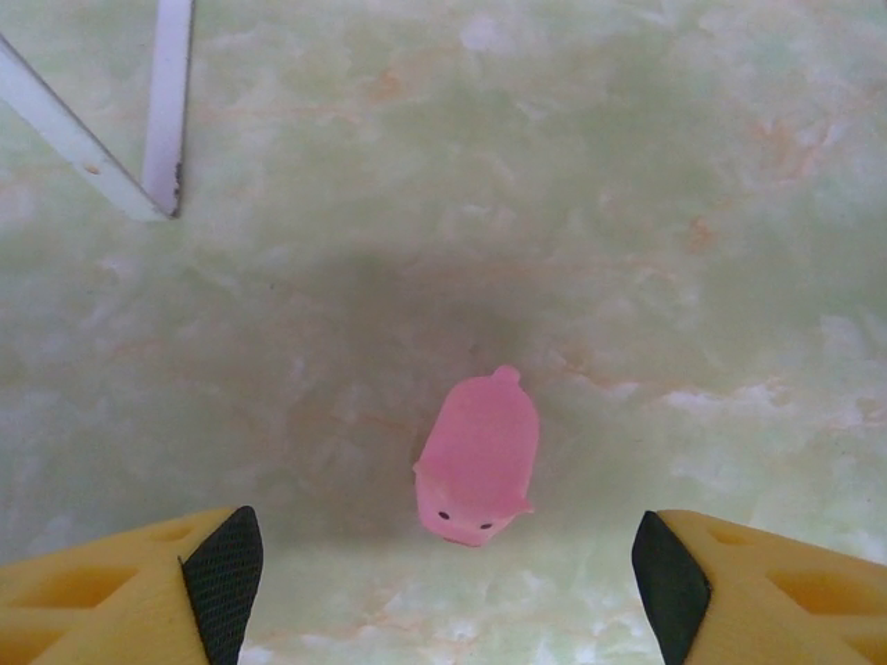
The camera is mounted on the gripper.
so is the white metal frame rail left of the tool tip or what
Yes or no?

Yes.

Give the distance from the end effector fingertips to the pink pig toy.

Roughly 1.8 in.

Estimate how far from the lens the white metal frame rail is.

Estimated at 6.4 in.

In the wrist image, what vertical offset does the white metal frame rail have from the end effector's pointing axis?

Around 1.1 in up, I think.

